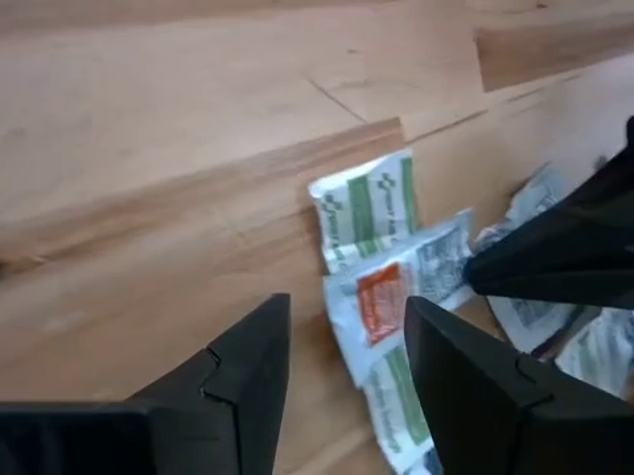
> Note to self: check how much farther point (494, 99) is from the camera than point (172, 269). (Unit: millimetres) Number only.
51
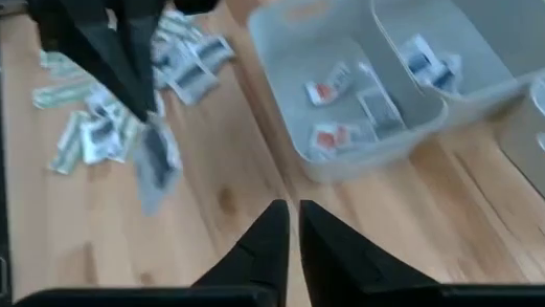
> Note to self: check how much farther point (378, 170) is from the camera than point (337, 241). (Unit: millimetres) Number only.
286
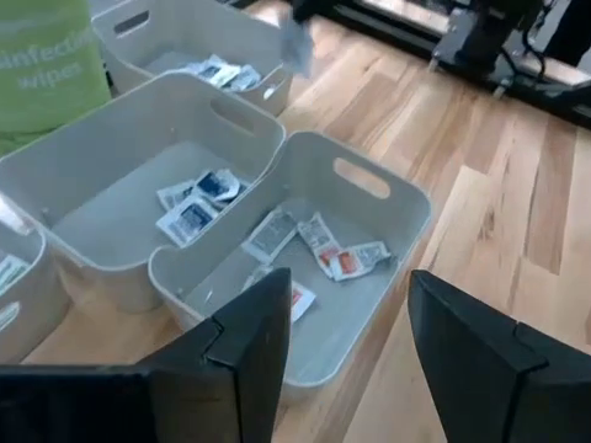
> Note to self: check how much farther point (351, 147) is from the camera than point (216, 249). (Unit: millimetres) Number only.
141
